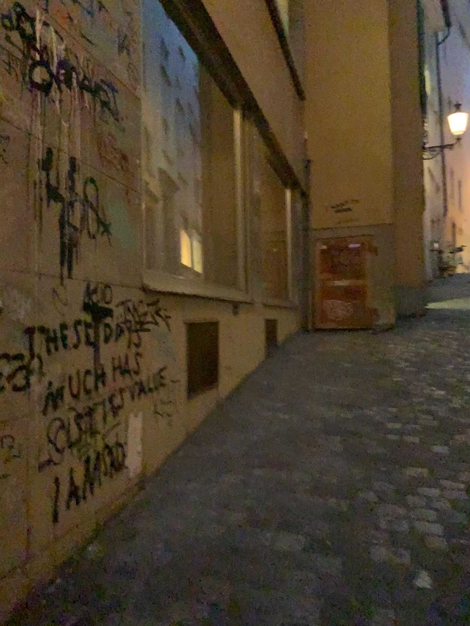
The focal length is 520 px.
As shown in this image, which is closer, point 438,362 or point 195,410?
point 195,410

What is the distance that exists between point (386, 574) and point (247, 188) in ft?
10.8

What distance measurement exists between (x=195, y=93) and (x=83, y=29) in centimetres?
207

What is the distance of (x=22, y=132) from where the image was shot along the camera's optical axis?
1470mm

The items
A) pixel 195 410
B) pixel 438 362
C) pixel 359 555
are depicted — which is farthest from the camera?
pixel 438 362

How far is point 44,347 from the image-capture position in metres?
1.54

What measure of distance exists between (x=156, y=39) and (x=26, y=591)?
9.19 feet

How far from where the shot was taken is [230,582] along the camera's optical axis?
155cm

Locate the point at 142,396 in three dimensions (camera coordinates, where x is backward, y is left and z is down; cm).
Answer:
(-218, 38, 38)

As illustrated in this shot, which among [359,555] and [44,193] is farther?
[359,555]

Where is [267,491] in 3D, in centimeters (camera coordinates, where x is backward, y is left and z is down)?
(-214, -13, 76)

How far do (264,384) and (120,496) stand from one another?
207 cm

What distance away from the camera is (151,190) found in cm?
234

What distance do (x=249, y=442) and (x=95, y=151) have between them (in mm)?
1631

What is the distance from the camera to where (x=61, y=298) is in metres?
1.64

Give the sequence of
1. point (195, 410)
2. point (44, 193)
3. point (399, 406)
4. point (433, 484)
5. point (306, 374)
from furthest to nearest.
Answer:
point (306, 374)
point (399, 406)
point (195, 410)
point (433, 484)
point (44, 193)

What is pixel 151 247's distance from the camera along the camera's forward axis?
92.2 inches

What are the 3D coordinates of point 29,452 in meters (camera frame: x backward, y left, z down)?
(-1.47, 0.57, 0.41)

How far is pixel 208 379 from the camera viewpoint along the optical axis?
3061mm

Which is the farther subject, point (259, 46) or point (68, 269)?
point (259, 46)

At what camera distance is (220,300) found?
332cm

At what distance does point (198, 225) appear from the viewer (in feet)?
12.5

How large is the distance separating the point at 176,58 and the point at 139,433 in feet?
7.94
